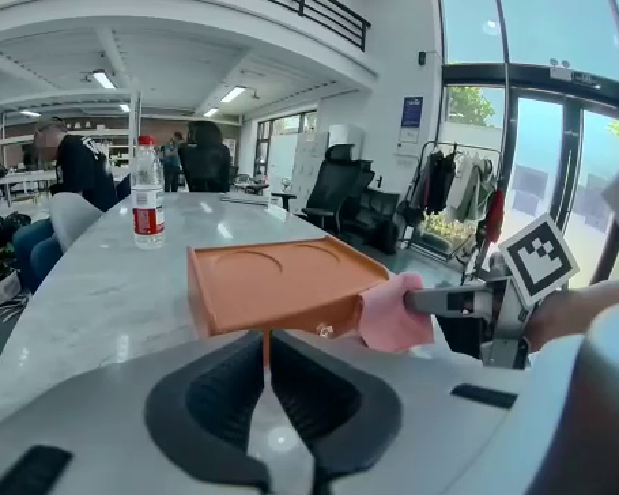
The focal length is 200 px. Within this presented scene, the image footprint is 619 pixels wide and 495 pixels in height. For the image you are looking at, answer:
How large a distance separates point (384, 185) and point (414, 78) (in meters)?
1.63

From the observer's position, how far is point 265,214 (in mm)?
747

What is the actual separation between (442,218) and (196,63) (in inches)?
183.70

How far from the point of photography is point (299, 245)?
33.5 centimetres

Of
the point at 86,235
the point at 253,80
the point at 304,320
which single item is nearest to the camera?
the point at 304,320

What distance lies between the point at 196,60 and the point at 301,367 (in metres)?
4.11

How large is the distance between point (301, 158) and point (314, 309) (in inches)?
158.46

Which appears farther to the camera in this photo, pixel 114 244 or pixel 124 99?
pixel 124 99

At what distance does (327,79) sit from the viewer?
123.29 inches

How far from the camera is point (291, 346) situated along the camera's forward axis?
90 mm

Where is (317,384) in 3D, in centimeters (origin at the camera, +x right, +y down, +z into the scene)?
(0.5, 5.5, 7.7)

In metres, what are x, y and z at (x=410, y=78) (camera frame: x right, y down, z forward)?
(1.558, -2.324, 2.335)

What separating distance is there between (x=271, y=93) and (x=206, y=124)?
381.0 cm

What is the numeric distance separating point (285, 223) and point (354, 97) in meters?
3.61

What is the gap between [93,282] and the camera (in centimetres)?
20.5

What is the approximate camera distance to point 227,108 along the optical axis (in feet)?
14.64

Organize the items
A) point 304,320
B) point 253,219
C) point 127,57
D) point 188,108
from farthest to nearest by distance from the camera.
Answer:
point 188,108
point 127,57
point 253,219
point 304,320

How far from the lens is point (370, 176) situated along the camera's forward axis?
100.34 inches

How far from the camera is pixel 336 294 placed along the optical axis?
232mm

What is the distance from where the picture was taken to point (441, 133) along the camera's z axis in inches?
97.09

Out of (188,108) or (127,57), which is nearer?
(127,57)

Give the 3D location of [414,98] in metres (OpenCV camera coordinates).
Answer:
(1.562, -2.007, 2.407)
